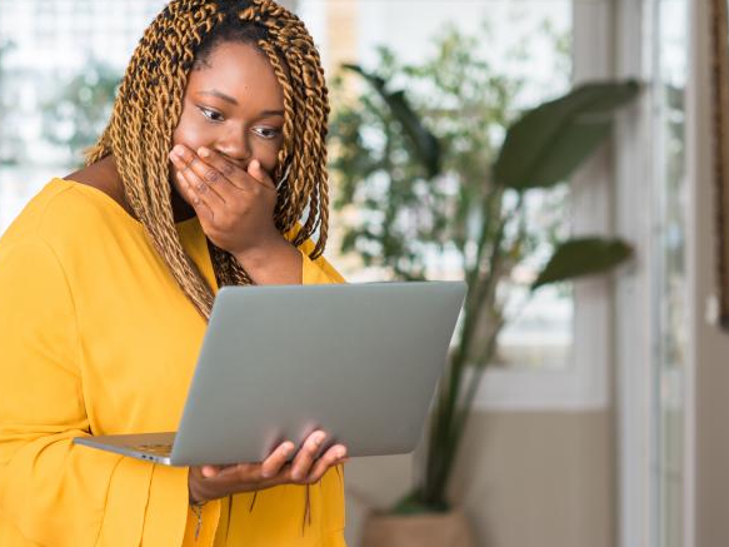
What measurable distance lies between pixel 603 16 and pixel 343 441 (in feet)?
13.4

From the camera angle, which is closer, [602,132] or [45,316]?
[45,316]

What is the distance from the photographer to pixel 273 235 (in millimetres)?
1541

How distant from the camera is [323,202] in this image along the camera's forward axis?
1608mm

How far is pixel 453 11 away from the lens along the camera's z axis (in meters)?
5.21

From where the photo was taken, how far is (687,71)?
4.25m

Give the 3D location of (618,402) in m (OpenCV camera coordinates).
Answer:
(0.95, 0.48, 5.19)

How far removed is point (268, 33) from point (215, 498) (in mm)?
481

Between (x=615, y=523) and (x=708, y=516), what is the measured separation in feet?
3.83

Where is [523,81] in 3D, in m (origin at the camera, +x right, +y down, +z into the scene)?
(0.60, -0.73, 5.23)

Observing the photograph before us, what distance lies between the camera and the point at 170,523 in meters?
1.36

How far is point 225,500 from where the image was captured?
149cm

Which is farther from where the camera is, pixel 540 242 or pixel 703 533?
pixel 540 242

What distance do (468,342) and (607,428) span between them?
30.6 inches

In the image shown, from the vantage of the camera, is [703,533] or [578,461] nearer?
[703,533]

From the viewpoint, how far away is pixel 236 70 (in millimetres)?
1413

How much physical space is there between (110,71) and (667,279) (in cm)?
218

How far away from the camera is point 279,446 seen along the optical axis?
1.31 meters

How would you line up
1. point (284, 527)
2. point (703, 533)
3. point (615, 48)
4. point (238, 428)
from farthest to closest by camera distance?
point (615, 48) → point (703, 533) → point (284, 527) → point (238, 428)

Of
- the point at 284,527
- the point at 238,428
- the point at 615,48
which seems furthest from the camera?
the point at 615,48

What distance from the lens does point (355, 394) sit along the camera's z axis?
133 centimetres

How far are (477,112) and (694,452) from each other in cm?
165

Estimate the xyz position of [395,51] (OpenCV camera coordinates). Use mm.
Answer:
(117, -831, 5192)
